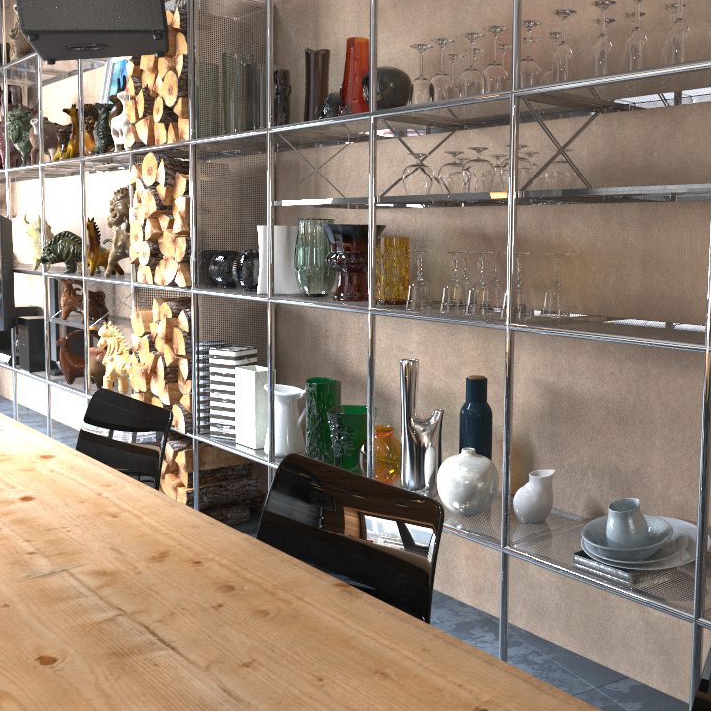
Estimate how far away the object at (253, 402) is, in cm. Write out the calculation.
Endpoints: (252, 364), (251, 448)
Actual size: about 31.5 cm
Size in pixels = sqrt((252 - 251)^2 + (448 - 364)^2) = 84 px
Focal length: about 880 px
Depth = focal length * actual size / size in pixels = 880 * 31.5 / 84 = 330.0 cm
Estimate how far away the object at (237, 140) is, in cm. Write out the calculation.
Endpoints: (178, 129), (265, 141)
Actual size: about 35.0 cm
Size in pixels = sqrt((265 - 178)^2 + (141 - 129)^2) = 88 px
Depth = focal length * actual size / size in pixels = 880 * 35.0 / 88 = 350.0 cm
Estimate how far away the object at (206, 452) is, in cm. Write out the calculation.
Endpoints: (165, 444), (240, 462)
Actual size: about 32.4 cm
Size in pixels = sqrt((240 - 165)^2 + (462 - 444)^2) = 77 px
Depth = focal length * actual size / size in pixels = 880 * 32.4 / 77 = 370.3 cm
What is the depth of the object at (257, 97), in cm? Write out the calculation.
Endpoints: (255, 62), (255, 129)
Actual size: about 24.3 cm
Size in pixels = 129 - 62 = 67 px
Depth = focal length * actual size / size in pixels = 880 * 24.3 / 67 = 319.2 cm
